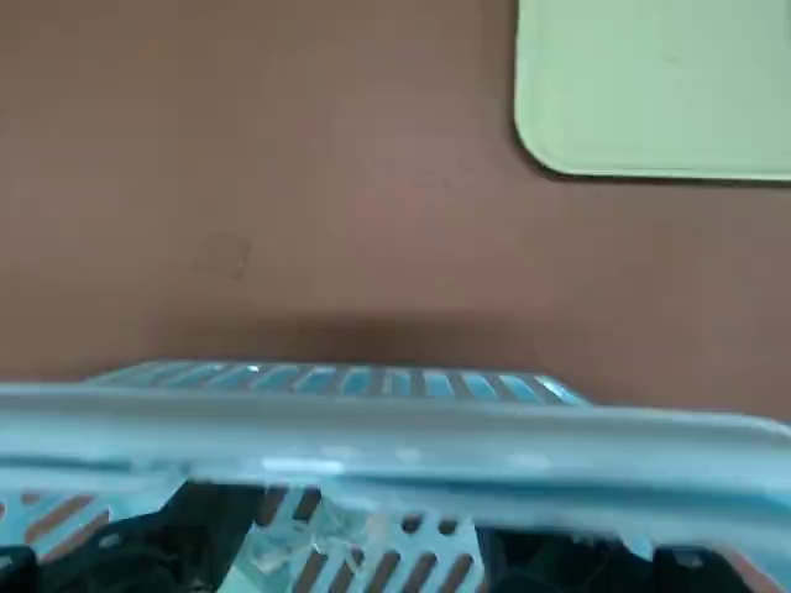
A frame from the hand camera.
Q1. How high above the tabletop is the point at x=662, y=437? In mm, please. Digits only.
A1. 174

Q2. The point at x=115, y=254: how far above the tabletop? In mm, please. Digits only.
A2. 0

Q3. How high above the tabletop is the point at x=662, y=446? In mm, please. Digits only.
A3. 176

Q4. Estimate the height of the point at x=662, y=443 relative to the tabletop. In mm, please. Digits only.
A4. 176

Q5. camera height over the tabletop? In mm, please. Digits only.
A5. 265

